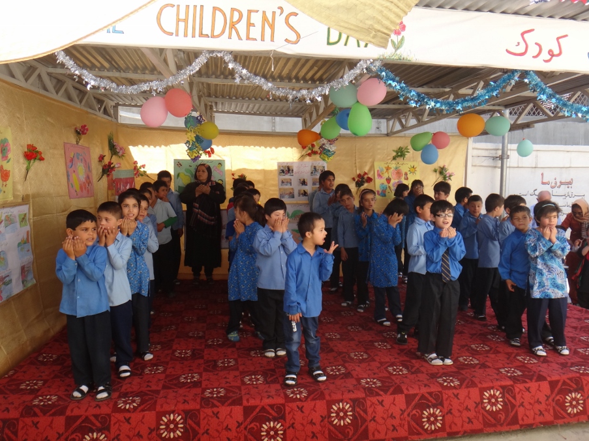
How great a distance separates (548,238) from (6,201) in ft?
13.5

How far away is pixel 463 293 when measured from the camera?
423 cm

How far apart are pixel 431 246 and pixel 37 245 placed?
130 inches

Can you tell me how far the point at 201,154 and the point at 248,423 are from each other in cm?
406

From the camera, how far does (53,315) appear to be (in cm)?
361

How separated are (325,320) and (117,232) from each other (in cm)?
223

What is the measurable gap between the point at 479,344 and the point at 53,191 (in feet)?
13.3

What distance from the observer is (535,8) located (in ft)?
9.10

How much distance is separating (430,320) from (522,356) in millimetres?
828

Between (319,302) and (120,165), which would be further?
(120,165)

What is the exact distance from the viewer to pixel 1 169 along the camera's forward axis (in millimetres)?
2917

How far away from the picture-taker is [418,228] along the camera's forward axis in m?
3.26

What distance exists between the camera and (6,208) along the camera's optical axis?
2.94m

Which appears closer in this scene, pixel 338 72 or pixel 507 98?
pixel 338 72

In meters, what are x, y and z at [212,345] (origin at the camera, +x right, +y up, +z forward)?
(-0.68, -1.05, 3.31)

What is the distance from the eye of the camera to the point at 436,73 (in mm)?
4230

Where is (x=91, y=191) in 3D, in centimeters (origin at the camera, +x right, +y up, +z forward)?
(-234, 34, 456)

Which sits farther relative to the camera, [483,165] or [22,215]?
[483,165]

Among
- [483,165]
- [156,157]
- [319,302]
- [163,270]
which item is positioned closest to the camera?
[319,302]

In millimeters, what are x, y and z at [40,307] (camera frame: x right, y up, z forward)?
(-2203, -751, 3411)

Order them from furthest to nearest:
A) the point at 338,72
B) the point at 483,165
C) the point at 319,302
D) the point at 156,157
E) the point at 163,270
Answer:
the point at 483,165
the point at 156,157
the point at 163,270
the point at 338,72
the point at 319,302

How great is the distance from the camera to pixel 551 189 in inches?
360

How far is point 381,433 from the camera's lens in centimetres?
240
